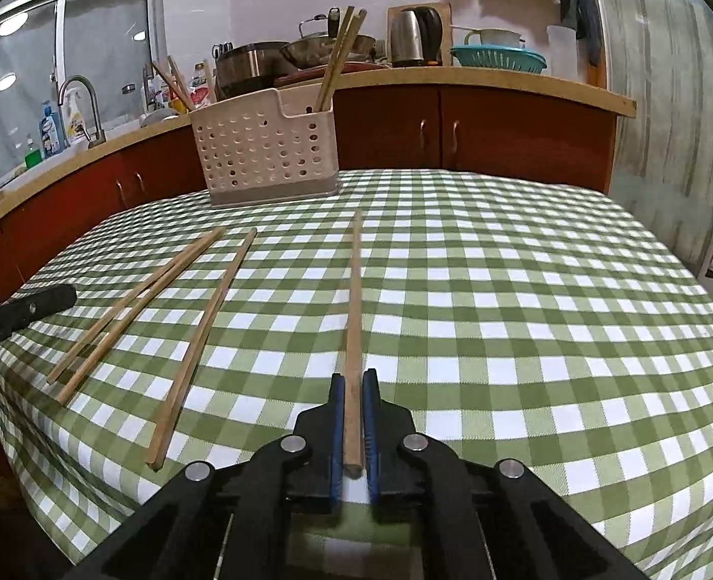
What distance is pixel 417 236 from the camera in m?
0.25

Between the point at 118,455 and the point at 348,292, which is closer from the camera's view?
the point at 118,455

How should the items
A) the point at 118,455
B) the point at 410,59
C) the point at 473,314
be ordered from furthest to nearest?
the point at 410,59
the point at 473,314
the point at 118,455

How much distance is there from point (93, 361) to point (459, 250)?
28.1cm

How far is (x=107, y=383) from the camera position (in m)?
0.14

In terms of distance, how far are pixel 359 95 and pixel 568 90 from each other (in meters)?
0.45

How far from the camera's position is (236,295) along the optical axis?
0.20 metres

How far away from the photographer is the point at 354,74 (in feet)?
1.91

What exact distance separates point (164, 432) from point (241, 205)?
0.33 metres

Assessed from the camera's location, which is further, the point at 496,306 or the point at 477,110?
the point at 477,110

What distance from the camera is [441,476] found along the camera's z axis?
0.06 meters

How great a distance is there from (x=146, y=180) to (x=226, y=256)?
28.47 inches

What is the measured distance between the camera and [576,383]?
0.12 m

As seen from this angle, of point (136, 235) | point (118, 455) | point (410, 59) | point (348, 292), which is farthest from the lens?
point (410, 59)

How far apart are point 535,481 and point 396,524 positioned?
0.164 ft

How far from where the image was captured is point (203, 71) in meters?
0.99

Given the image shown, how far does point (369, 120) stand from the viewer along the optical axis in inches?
25.47

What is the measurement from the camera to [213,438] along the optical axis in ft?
0.37

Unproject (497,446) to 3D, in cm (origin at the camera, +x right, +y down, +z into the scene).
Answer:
(5.6, 6.0, 10.1)

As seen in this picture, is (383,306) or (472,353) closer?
(472,353)

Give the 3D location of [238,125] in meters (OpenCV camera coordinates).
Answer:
(-0.141, -0.201, 0.319)

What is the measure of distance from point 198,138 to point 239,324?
304mm

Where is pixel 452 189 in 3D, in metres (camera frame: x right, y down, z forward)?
(0.119, -0.125, 0.359)
